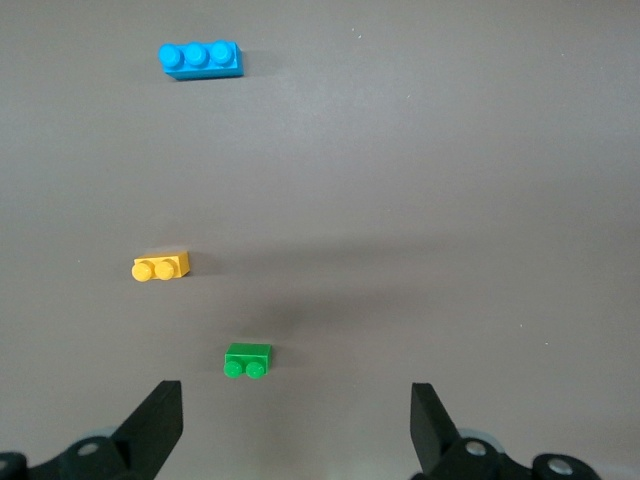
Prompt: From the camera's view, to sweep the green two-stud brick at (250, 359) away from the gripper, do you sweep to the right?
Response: no

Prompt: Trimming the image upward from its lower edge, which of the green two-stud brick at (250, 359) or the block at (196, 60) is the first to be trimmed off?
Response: the green two-stud brick

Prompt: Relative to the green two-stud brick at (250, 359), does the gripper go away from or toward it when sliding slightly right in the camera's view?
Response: away from

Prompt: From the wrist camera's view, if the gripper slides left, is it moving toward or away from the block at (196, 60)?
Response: toward

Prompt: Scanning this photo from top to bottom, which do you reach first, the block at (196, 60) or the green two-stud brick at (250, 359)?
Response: the block

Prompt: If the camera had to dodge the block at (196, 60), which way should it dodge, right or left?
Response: right

